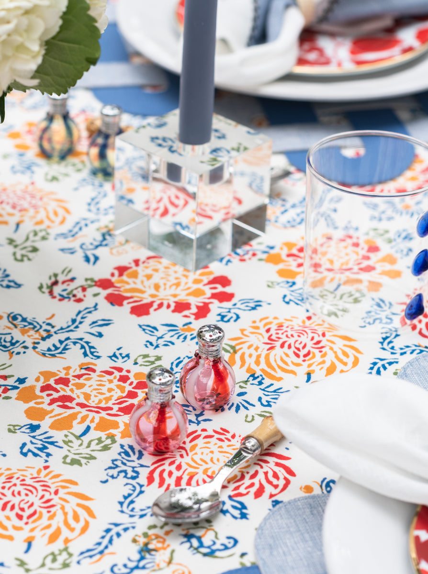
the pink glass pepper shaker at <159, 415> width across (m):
0.029
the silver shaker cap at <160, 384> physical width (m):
0.018
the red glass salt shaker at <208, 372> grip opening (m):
0.029
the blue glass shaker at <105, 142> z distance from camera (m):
0.822
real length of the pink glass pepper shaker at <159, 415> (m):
0.045
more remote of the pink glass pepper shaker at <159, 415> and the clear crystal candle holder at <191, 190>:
clear crystal candle holder
